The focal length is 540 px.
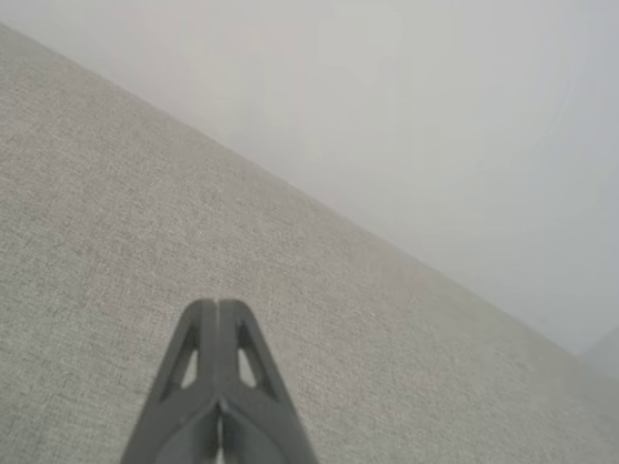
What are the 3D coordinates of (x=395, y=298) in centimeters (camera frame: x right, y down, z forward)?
(6.3, 5.0, 42.0)

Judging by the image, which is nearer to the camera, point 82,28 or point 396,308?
point 396,308

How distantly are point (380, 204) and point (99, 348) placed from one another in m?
0.554

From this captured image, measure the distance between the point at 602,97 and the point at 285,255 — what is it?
0.497 meters

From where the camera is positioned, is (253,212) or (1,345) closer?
(1,345)

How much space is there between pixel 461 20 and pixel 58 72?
1.406 ft

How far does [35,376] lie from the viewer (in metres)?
0.195

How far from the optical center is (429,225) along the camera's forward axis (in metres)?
0.760

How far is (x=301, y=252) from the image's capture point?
1.270ft

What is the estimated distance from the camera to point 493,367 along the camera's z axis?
0.432 m

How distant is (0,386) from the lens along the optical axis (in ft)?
0.605

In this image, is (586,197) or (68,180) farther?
(586,197)

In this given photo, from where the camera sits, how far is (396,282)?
0.446 meters

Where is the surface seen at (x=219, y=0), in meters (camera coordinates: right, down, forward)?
(-0.098, -0.251, 0.592)

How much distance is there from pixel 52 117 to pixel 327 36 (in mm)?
366

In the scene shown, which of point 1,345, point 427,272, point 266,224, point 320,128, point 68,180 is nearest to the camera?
point 1,345

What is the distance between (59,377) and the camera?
7.94 inches

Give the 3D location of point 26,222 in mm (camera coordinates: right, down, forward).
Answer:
(-139, -5, 250)

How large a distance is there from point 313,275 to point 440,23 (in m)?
0.383

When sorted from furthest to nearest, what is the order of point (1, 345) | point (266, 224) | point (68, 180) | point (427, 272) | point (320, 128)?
point (320, 128) → point (427, 272) → point (266, 224) → point (68, 180) → point (1, 345)

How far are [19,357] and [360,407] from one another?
0.582 ft

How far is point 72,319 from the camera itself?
0.736 ft

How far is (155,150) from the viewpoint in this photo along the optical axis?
0.383m
